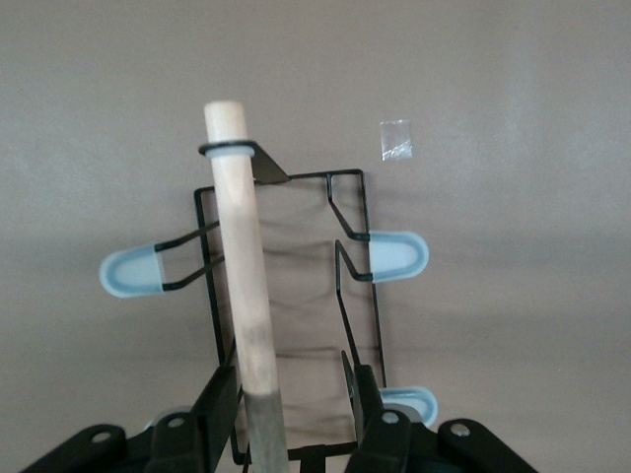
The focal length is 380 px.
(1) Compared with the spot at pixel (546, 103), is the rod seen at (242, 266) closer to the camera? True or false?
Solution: true
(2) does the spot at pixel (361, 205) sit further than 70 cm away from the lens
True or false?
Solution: false
